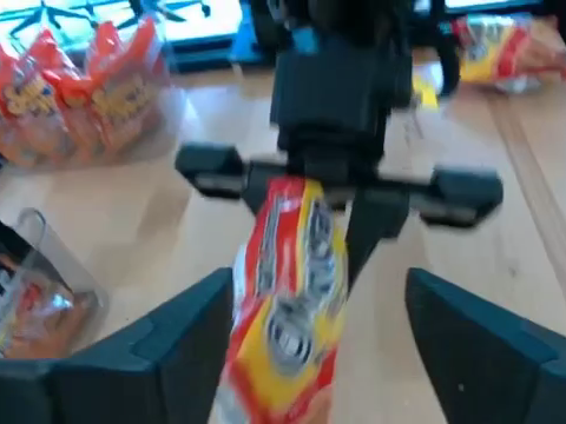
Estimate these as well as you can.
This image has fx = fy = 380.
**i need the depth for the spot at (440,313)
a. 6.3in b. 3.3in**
b. 3.3in

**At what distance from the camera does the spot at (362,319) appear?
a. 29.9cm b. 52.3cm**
a. 29.9cm

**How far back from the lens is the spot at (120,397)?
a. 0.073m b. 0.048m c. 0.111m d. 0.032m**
b. 0.048m

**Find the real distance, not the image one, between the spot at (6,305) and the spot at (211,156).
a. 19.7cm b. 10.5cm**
a. 19.7cm

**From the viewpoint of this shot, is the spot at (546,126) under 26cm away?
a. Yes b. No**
b. No

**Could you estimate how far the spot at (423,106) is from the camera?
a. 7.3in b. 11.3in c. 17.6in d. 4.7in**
c. 17.6in

